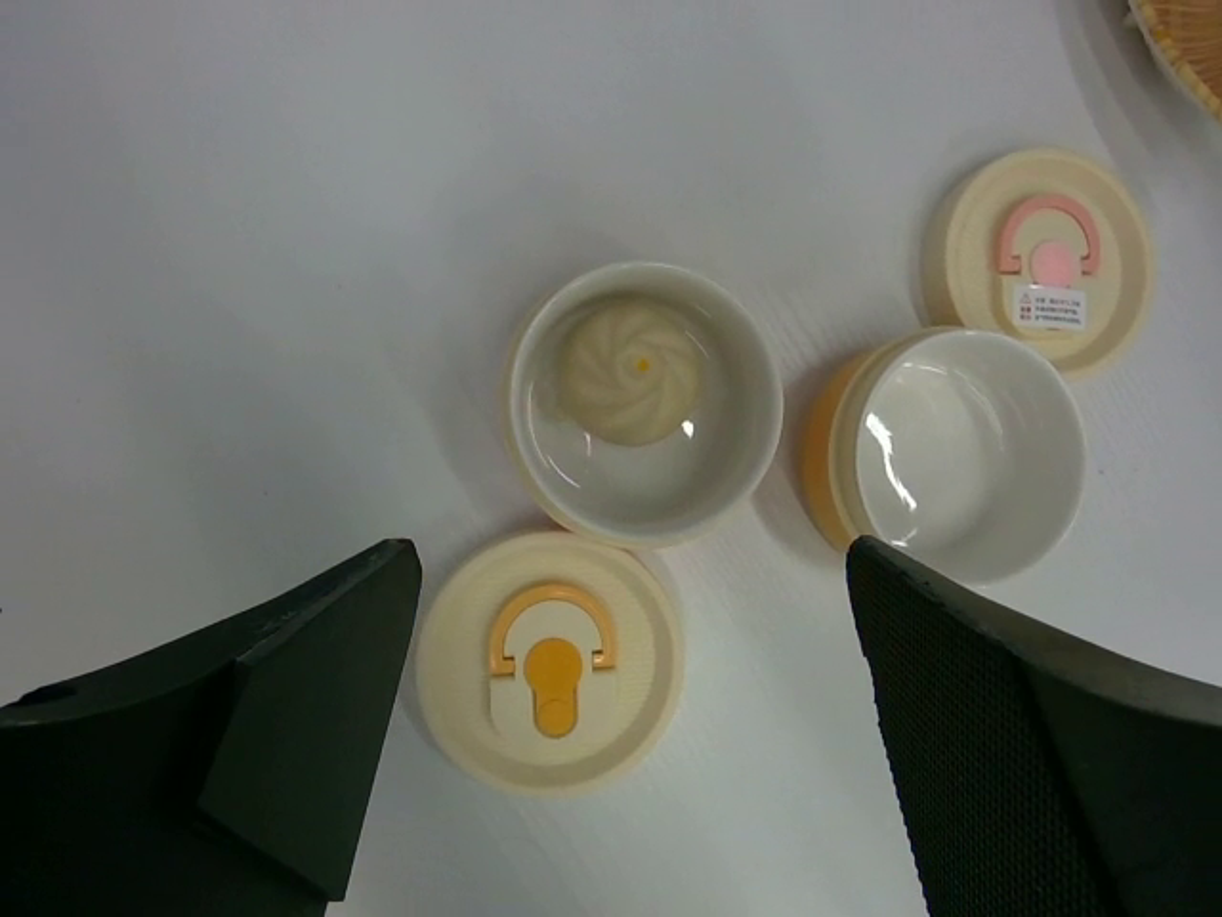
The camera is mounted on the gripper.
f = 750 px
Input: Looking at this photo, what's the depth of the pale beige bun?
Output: The estimated depth of the pale beige bun from the camera is 29.0 cm.
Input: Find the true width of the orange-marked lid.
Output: The orange-marked lid has a width of 11.3 cm.
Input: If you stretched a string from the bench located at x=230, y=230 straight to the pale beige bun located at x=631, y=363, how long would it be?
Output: Taking depth into account, the bench and the pale beige bun are 18.2 cm apart.
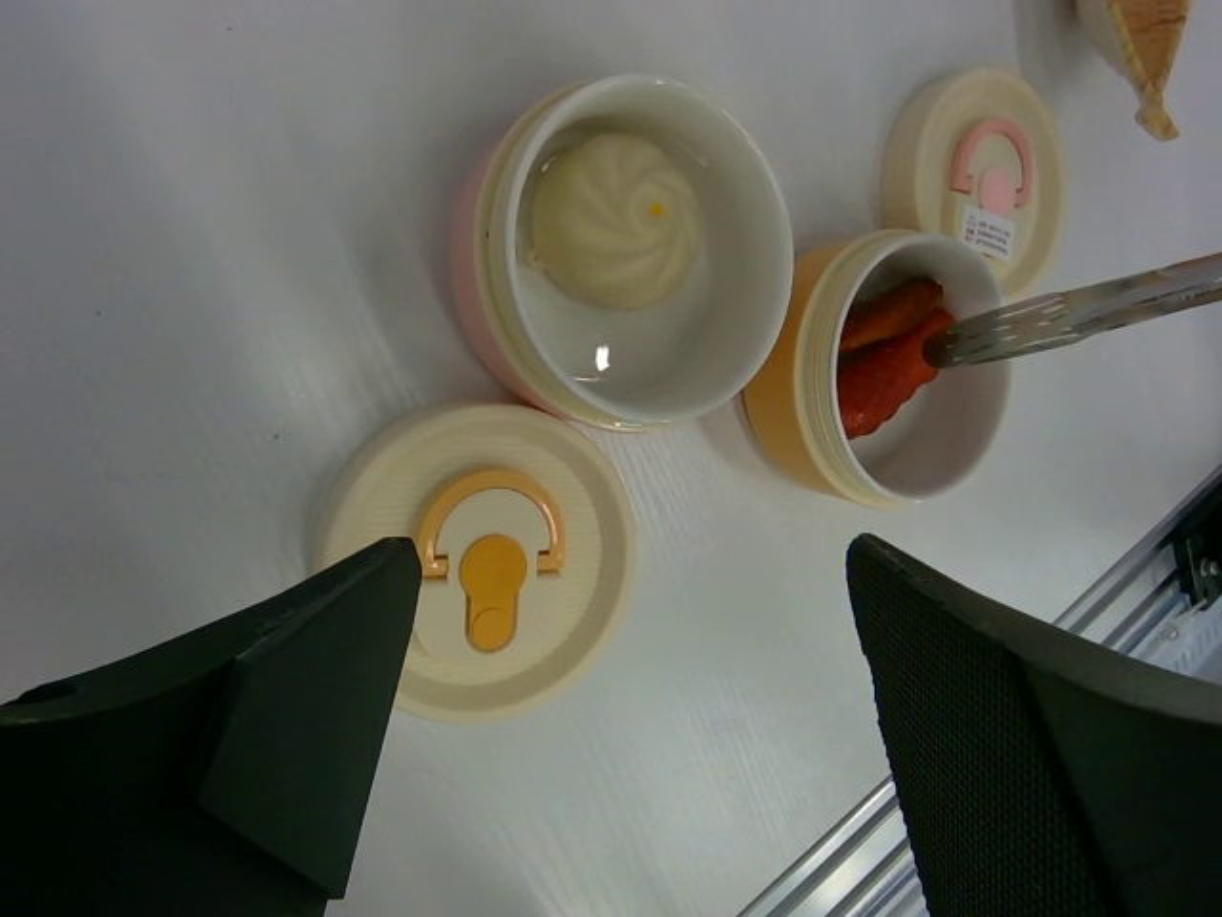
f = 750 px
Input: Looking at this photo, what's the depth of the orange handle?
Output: The estimated depth of the orange handle from the camera is 26.4 cm.
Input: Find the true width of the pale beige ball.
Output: The pale beige ball has a width of 5.7 cm.
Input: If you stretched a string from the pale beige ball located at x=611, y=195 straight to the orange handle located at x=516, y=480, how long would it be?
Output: Taking depth into account, the pale beige ball and the orange handle are 10.1 cm apart.
